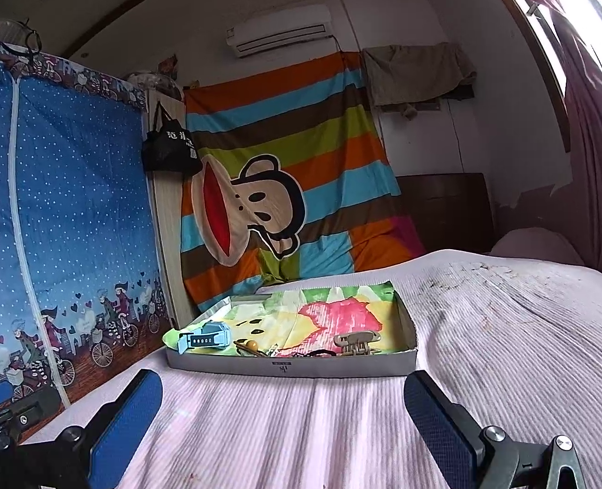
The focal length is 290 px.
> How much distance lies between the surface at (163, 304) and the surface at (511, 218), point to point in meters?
Close to 1.99 meters.
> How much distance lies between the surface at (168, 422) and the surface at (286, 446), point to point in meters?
Close to 0.13 meters.
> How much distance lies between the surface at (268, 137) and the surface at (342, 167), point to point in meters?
Close to 0.52 meters.
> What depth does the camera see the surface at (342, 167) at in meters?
1.66 meters from the camera.
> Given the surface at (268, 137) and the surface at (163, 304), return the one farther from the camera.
The farther one is the surface at (268, 137).
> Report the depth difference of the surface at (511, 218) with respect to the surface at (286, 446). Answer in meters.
Around 1.17 meters deeper.
